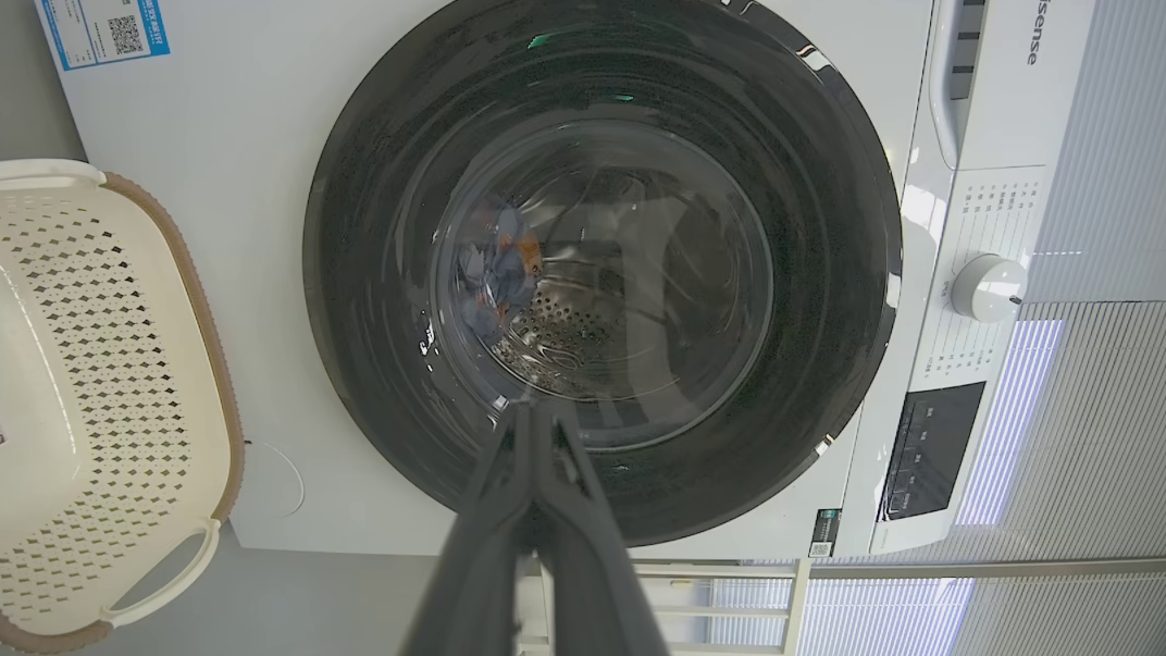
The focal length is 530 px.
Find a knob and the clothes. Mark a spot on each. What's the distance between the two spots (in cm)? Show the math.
Knob: at (983, 286), depth ≈ 39.3 cm
Clothes: at (497, 269), depth ≈ 53.2 cm
Offset across the image ≈ 38.5 cm
Depth offset = 53.2 − 39.3 = 13.9 cm
Distance = √(offset across the image² + depth offset²) = √(38.5² + 13.9²) = 40.9 cm
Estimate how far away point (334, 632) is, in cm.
83.1
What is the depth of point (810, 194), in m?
0.362
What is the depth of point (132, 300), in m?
0.394
